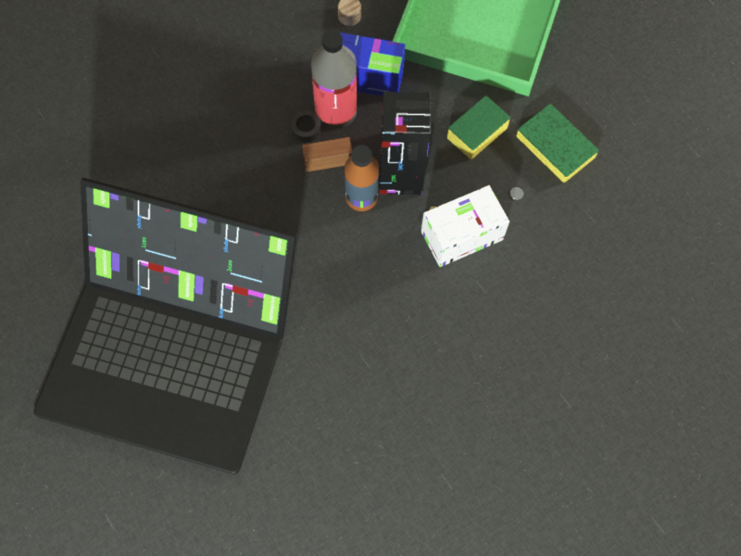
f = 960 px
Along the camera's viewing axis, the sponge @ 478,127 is 1.6 meters out.
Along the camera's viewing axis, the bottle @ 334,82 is 1.5 meters out.
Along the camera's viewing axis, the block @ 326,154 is 1.5 meters out.
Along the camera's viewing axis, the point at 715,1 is 1.7 meters out.
